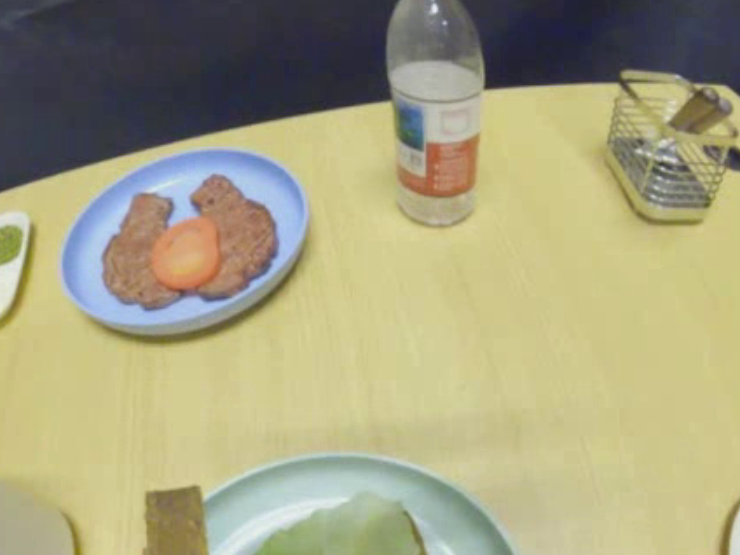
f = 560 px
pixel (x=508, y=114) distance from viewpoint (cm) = 56.7
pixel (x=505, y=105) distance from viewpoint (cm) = 57.9
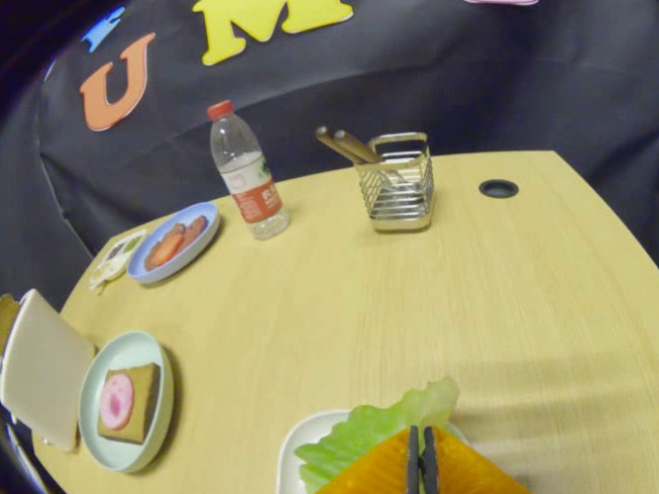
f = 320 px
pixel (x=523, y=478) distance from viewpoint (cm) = 11.7
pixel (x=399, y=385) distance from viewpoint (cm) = 21.5
